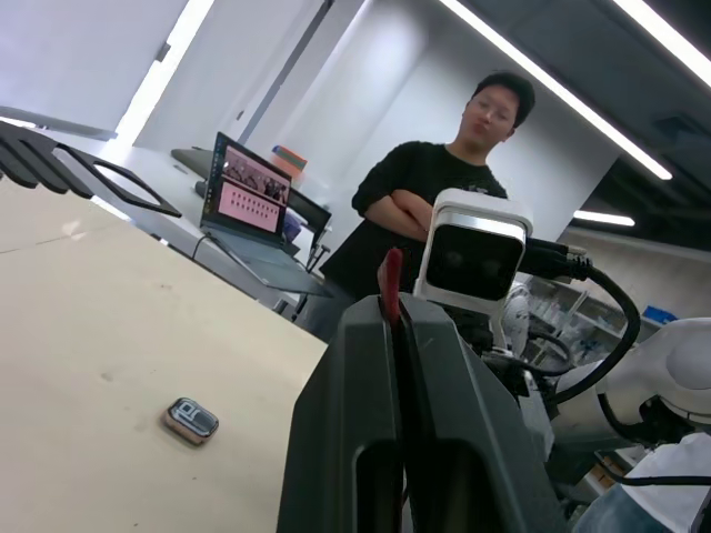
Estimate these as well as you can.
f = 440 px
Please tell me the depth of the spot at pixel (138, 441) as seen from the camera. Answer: 310 millimeters from the camera.
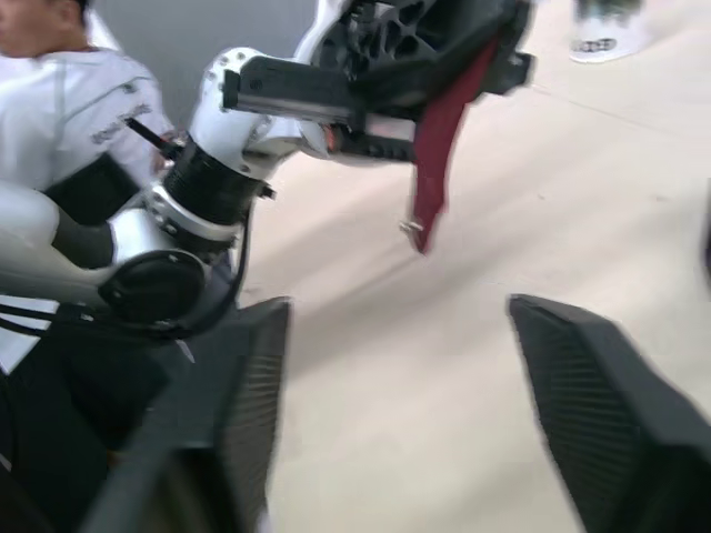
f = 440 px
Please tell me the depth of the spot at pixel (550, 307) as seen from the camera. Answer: 91 millimeters from the camera.
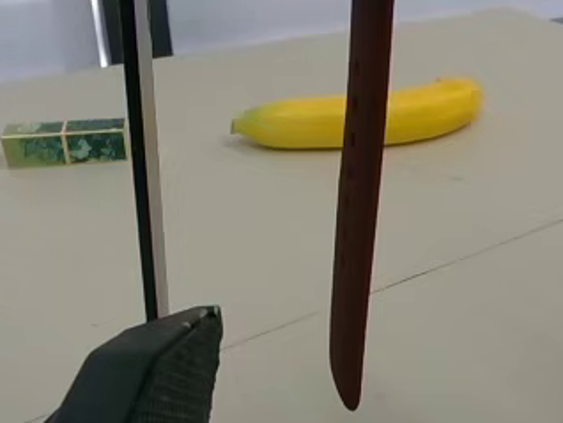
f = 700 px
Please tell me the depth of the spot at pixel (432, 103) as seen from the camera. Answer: 462 millimeters from the camera.
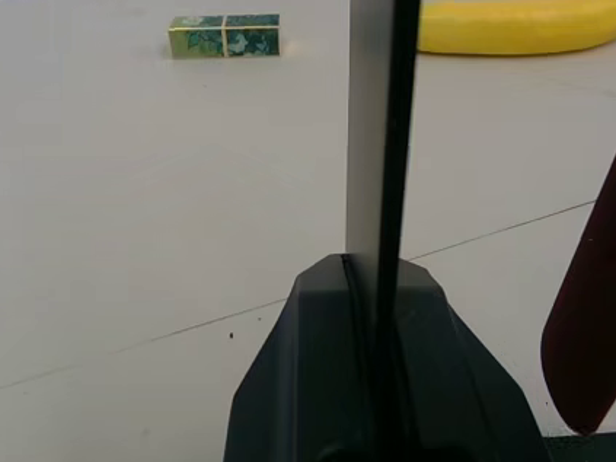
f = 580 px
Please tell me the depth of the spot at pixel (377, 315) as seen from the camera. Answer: 70 millimeters from the camera.
